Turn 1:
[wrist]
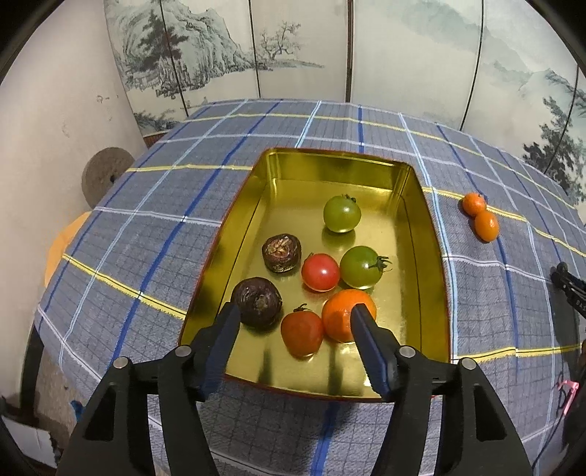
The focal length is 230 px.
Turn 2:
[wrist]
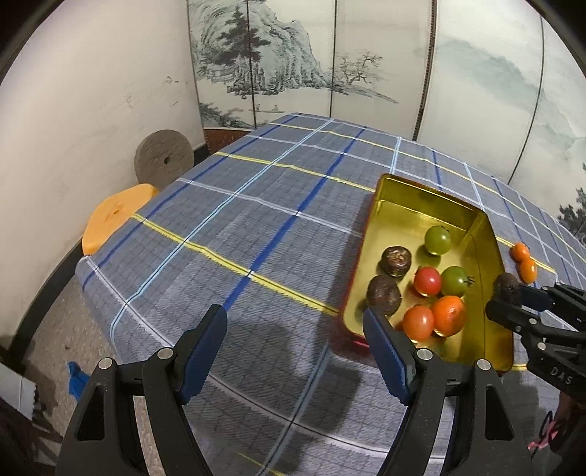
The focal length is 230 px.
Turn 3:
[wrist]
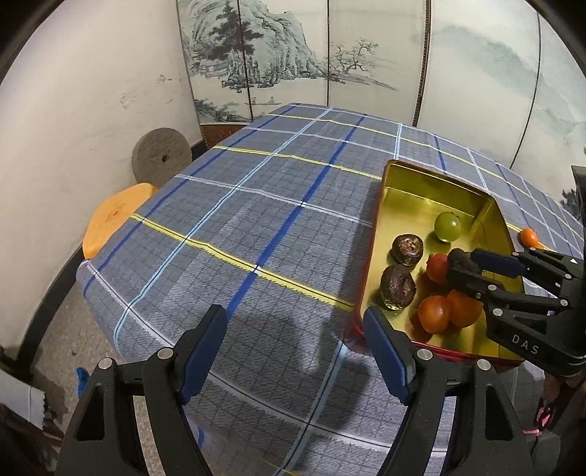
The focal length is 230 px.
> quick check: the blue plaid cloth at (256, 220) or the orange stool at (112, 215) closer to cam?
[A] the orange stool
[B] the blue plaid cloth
B
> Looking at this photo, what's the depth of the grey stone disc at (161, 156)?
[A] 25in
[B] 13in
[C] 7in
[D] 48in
D
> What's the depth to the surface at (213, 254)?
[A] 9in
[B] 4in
A
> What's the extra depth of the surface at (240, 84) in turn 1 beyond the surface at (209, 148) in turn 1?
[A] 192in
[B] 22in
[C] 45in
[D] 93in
B
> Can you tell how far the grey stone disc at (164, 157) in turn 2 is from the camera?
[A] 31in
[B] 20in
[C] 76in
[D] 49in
D
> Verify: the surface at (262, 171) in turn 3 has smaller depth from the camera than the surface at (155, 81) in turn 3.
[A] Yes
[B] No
A
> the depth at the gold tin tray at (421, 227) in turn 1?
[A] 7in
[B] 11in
A
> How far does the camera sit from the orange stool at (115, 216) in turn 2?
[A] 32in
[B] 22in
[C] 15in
B
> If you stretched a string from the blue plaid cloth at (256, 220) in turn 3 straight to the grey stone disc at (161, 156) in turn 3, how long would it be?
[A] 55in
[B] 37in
A
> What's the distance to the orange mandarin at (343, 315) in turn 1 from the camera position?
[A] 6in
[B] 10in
A
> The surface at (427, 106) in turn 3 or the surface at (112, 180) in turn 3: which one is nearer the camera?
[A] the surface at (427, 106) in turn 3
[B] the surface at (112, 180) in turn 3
A
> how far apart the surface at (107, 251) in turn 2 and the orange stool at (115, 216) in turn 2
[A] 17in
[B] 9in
A
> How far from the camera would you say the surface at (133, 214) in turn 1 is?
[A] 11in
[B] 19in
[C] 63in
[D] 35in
A
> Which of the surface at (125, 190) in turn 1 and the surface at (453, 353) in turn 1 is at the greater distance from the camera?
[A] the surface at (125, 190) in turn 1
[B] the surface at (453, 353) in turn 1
A
